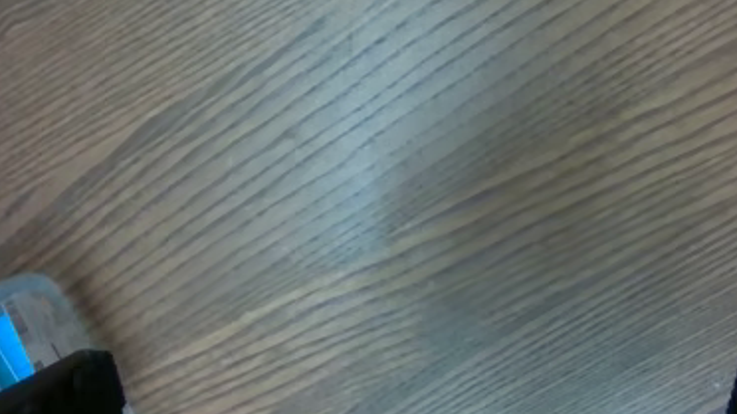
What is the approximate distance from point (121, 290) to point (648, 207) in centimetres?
29.5

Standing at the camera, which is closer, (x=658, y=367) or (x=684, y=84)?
(x=684, y=84)

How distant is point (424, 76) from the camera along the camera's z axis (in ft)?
1.111

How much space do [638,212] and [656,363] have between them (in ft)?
0.275

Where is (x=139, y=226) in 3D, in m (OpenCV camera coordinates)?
(-0.127, 0.010, 0.370)

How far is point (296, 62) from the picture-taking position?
0.346 meters

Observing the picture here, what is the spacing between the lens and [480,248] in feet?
1.145

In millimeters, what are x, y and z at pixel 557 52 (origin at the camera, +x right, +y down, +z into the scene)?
(100, -82, 328)

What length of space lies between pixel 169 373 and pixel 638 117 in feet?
0.971

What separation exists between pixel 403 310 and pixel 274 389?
0.086 meters

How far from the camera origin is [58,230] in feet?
1.235

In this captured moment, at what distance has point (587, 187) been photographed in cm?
33.7

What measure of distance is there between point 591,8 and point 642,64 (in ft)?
0.131

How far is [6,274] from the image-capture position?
0.384m

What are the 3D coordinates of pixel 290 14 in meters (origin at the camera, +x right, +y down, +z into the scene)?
(-0.042, -0.104, 0.342)

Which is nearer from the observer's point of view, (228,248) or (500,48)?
(500,48)

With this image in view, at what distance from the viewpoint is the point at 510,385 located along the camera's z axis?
35.9 centimetres

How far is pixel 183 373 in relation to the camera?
14.97 inches

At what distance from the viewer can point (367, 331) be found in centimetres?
36.4

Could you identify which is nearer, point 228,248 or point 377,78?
point 377,78

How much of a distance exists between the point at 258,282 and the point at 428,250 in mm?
96
